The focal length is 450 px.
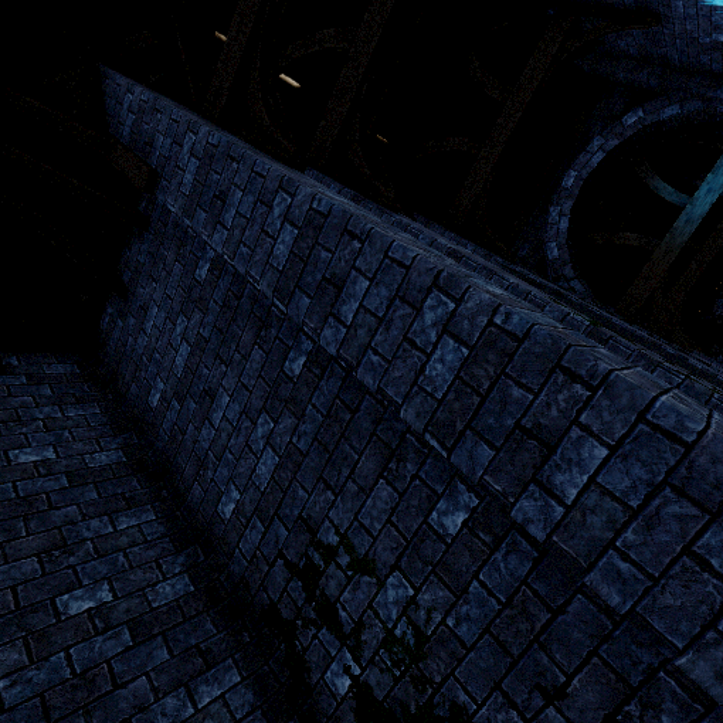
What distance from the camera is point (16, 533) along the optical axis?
142 inches

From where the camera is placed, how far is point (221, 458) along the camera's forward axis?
407 centimetres

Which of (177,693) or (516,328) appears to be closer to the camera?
(516,328)

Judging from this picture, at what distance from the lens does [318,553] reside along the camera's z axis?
3.36m

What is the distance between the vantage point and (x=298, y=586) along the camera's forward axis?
349 cm

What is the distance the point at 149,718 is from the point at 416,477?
2303mm

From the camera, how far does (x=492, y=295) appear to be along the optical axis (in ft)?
7.68

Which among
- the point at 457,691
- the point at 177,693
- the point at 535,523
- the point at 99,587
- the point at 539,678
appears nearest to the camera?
the point at 535,523

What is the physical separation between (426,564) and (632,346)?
2392 millimetres

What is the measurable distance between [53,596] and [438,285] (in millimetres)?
3484

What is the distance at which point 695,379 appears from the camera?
11.8 feet

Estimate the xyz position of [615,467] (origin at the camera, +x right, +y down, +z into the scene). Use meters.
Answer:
(1.04, 0.42, 1.91)

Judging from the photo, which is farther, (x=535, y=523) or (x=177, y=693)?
(x=177, y=693)

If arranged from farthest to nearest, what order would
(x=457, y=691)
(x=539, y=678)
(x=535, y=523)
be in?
1. (x=457, y=691)
2. (x=539, y=678)
3. (x=535, y=523)

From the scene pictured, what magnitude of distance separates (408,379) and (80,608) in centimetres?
296

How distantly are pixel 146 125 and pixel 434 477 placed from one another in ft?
14.2

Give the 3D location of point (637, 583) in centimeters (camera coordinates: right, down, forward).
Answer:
(109, 86, 188)

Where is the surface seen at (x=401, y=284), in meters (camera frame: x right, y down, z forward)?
(0.23, -0.45, 2.53)

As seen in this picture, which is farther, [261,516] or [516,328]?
[261,516]

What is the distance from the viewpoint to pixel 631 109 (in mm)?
9313

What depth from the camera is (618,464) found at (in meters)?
1.90

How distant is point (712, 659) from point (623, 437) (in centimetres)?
80

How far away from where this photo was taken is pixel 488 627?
258 centimetres
